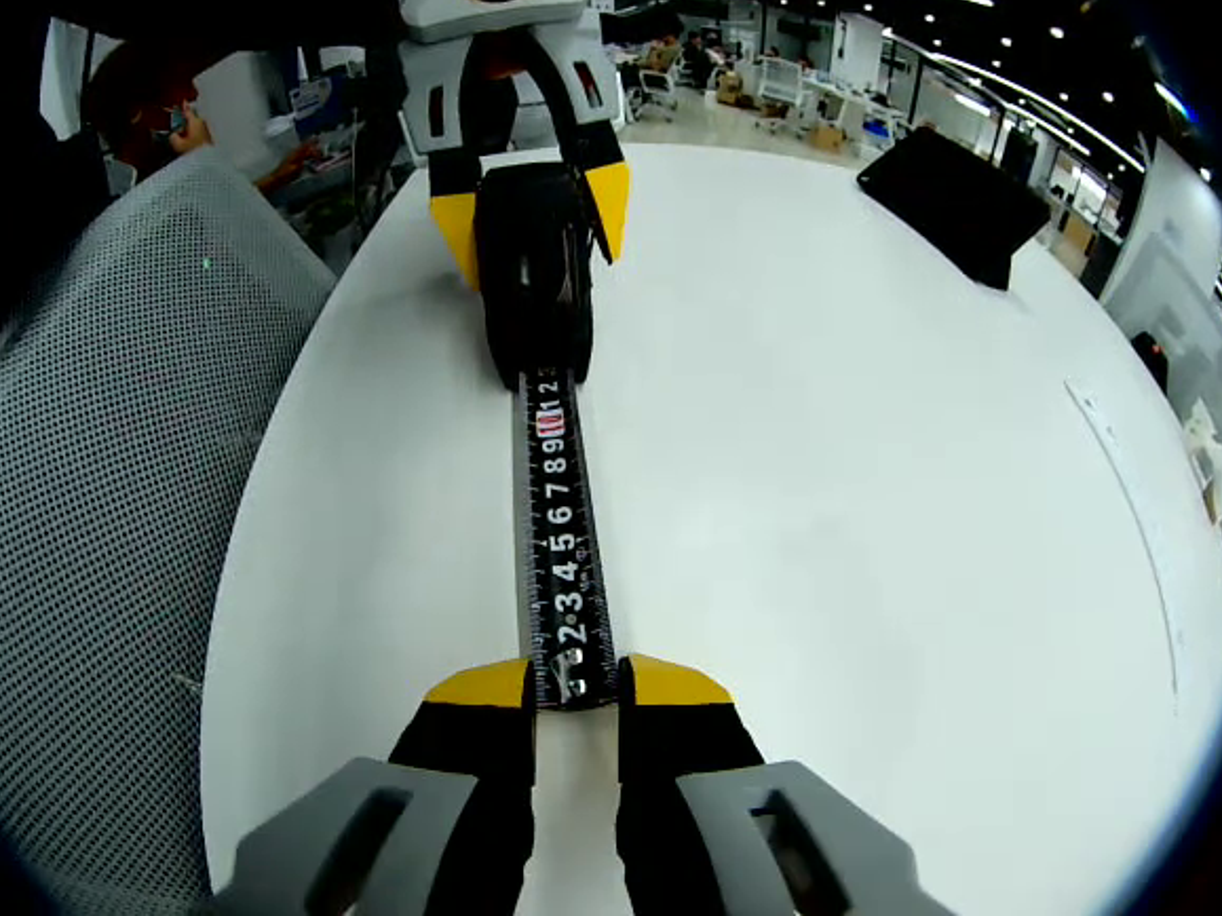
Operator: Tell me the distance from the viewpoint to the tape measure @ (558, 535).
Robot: 14.2 cm or so.
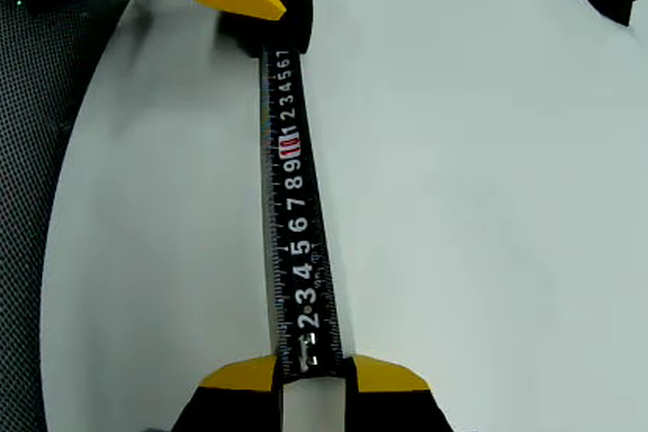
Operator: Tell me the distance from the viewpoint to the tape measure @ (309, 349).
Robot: 10.7 cm or so.
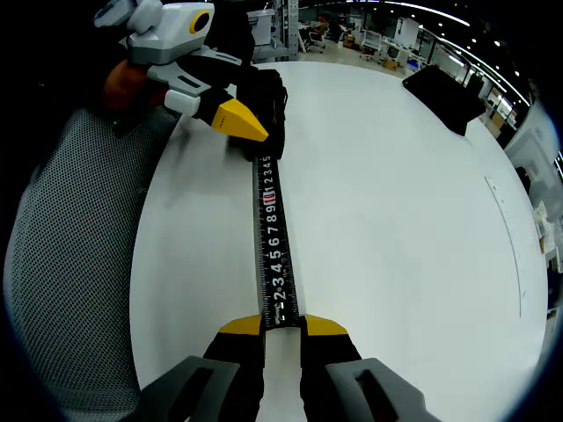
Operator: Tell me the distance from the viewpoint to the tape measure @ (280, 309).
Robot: 10.8 cm or so.
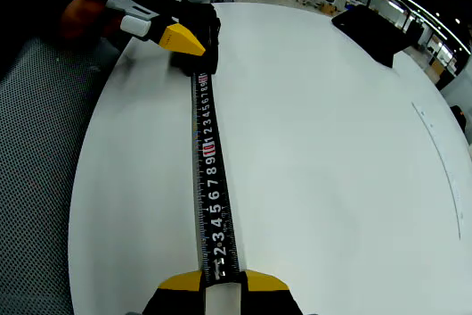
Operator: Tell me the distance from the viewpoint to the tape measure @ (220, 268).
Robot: 10.7 cm or so.
